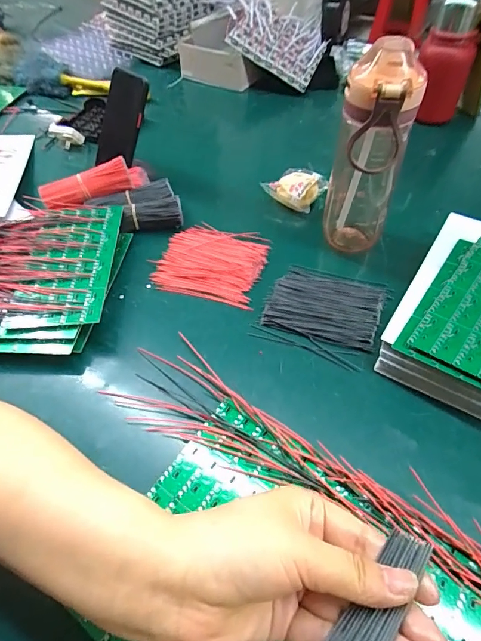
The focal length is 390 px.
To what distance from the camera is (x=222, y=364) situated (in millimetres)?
403

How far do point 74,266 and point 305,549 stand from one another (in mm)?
385

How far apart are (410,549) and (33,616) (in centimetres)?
24.9

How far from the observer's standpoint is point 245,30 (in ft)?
2.51

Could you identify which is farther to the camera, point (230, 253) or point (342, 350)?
point (230, 253)

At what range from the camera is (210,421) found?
35.4 centimetres

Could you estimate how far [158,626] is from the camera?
161mm

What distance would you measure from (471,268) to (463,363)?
0.13 metres

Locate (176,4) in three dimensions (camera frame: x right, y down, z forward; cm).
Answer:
(-13.8, -68.5, 85.3)

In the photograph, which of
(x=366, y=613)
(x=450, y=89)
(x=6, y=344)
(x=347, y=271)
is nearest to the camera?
(x=366, y=613)

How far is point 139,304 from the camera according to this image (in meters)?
0.46

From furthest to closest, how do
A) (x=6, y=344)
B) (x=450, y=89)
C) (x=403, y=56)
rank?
(x=450, y=89) → (x=6, y=344) → (x=403, y=56)

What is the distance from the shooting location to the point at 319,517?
0.671ft

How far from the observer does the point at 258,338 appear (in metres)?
0.42

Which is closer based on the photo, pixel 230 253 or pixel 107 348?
pixel 107 348

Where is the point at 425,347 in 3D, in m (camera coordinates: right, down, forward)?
(0.165, 0.024, 0.350)

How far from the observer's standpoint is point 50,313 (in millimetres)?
407

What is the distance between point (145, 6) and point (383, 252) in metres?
0.76

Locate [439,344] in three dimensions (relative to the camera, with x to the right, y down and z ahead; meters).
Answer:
(0.177, 0.021, 0.350)

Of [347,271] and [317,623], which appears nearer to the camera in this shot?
[317,623]

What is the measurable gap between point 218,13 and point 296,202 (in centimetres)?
60.2

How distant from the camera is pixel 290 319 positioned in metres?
0.43

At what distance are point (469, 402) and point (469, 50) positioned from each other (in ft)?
1.96
